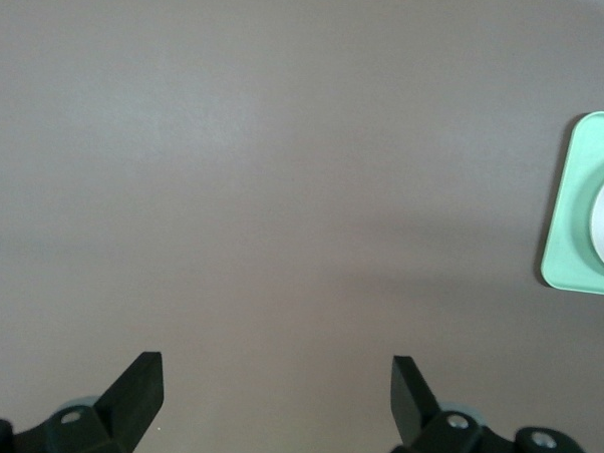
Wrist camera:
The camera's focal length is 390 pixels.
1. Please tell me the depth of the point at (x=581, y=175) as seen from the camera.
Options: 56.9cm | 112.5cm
56.9cm
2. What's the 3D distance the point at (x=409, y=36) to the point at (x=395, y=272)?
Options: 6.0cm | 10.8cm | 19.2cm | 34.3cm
34.3cm
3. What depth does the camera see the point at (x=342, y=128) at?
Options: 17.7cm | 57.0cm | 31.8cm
57.0cm
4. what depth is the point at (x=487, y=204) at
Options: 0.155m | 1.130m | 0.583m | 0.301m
0.583m
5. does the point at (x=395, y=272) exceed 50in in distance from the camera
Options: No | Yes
No
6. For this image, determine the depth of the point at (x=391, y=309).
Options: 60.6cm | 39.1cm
60.6cm
